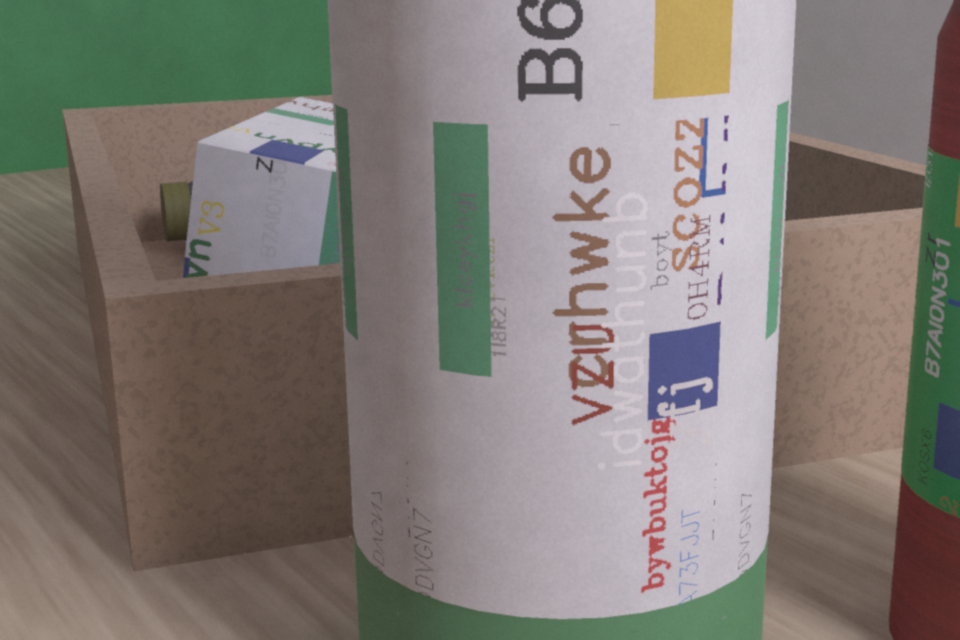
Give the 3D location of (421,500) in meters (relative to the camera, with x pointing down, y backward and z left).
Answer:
(0.034, -0.239, 0.011)

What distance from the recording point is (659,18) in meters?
0.21

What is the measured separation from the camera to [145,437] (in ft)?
1.09

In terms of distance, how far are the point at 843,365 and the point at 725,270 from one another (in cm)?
18.6

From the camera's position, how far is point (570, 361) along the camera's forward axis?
22.1 centimetres

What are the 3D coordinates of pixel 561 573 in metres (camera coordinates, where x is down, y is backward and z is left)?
(0.046, -0.233, -0.015)

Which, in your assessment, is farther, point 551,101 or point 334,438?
point 334,438

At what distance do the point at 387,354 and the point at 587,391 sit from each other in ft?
0.13

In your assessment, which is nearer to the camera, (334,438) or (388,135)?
(388,135)

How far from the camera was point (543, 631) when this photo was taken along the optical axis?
0.777 ft

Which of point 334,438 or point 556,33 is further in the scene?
point 334,438

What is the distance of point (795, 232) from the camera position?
0.38 meters

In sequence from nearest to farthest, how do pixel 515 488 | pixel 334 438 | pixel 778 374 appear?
1. pixel 515 488
2. pixel 334 438
3. pixel 778 374

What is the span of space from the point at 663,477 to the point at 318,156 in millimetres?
278

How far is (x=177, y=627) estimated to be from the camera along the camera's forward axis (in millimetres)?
313

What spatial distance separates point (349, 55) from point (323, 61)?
33.31 inches

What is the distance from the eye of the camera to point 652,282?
0.22 meters

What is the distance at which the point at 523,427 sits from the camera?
0.740ft

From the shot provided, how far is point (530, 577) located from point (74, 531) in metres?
0.18

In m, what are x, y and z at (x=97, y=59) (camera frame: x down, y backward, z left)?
(-0.192, -0.950, 0.282)

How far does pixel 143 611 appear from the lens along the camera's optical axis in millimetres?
321

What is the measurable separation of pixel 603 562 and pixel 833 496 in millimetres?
168

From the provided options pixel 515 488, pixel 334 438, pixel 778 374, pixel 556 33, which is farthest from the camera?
pixel 778 374
